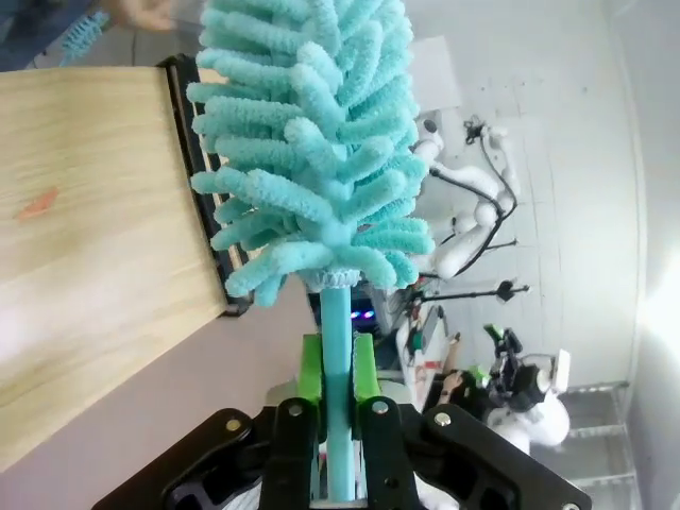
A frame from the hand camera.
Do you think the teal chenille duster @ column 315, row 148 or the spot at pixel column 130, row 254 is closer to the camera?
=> teal chenille duster @ column 315, row 148
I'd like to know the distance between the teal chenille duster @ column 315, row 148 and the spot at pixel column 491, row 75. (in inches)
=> 151.0
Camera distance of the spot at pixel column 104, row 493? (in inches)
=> 17.9
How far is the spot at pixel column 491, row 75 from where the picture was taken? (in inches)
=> 124.6
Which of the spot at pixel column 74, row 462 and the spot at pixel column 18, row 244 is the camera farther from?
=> spot at pixel column 74, row 462
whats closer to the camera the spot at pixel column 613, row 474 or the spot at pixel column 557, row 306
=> spot at pixel column 613, row 474
